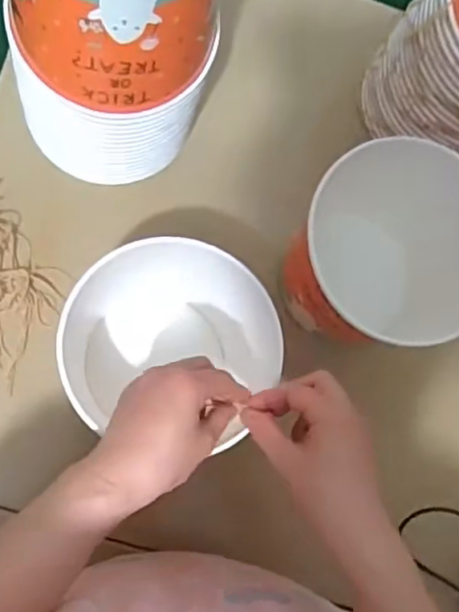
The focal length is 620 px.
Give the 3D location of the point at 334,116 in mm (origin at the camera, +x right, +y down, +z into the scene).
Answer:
(101, -187, 664)

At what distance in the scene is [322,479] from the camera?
0.387 m

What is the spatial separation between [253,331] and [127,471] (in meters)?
0.184

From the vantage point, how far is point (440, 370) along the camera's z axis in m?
0.625

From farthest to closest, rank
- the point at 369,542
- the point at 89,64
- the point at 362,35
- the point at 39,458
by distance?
the point at 362,35 → the point at 39,458 → the point at 89,64 → the point at 369,542

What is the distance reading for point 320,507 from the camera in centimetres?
37.9

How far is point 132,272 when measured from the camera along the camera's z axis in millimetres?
573

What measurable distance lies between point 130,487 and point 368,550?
148 mm

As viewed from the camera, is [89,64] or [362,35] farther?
[362,35]

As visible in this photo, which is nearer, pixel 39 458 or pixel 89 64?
pixel 89 64

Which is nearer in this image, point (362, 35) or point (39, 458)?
point (39, 458)

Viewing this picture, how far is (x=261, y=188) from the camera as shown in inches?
26.31

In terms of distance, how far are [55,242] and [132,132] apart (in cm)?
12.6

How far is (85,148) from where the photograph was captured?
1.868ft

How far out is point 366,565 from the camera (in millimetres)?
366

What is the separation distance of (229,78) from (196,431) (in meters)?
0.409

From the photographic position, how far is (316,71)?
0.658m

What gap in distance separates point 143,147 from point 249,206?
0.136 m

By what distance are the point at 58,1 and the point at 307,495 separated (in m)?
0.338

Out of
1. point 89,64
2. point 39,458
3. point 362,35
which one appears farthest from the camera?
point 362,35

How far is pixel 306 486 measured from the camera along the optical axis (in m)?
0.386

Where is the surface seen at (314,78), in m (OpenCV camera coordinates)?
(0.081, -0.223, 0.658)

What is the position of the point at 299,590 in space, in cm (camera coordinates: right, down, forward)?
(5.4, 22.4, 47.0)
